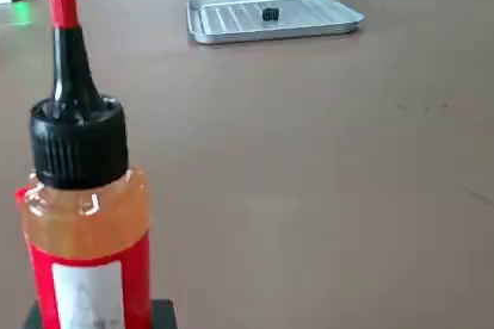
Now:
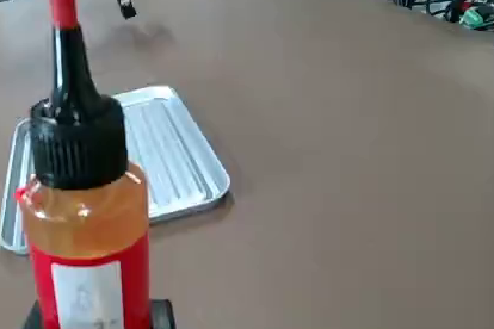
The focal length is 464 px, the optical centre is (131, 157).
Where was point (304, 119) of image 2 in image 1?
[425, 6]
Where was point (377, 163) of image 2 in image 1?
[484, 21]
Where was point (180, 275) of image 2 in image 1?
[324, 50]
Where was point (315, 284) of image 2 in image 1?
[424, 54]
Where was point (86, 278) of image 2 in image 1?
moved
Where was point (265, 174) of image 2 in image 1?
[389, 23]
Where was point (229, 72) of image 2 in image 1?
out of view
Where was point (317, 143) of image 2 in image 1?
[435, 14]
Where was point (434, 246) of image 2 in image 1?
out of view
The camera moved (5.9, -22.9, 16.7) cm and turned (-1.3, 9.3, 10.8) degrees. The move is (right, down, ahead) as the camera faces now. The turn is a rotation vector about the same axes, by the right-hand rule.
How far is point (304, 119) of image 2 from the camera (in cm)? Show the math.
In image 1: (425, 6)
Lens distortion: small
Without the rotation = (425, 6) rotated by (1.3, -9.3, -10.8) degrees = (300, -36)
Parallax in y = -36 - 119 = -155 px
Pixels from centre = -36 - 157 = -193 px
Depth = (focal length * move down - pixels from centre * move ahead) / parallax = (464 * (-22.9) - (-193) * 16.7) / (-155) = (-10625.6 - (-3223.1)) / (-155) = -7402.5 / (-155) = 47.8 cm
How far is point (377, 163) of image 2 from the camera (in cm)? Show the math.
In image 1: (484, 21)
Lens distortion: small
Without the rotation = (484, 21) rotated by (1.3, -9.3, -10.8) degrees = (351, -29)
Parallax in y = -29 - 163 = -192 px
Pixels from centre = -29 - 157 = -186 px
Depth = (focal length * move down - pixels from centre * move ahead) / parallax = (464 * (-22.9) - (-186) * 16.7) / (-192) = (-10625.6 - (-3106.2)) / (-192) = -7519.4 / (-192) = 39.2 cm
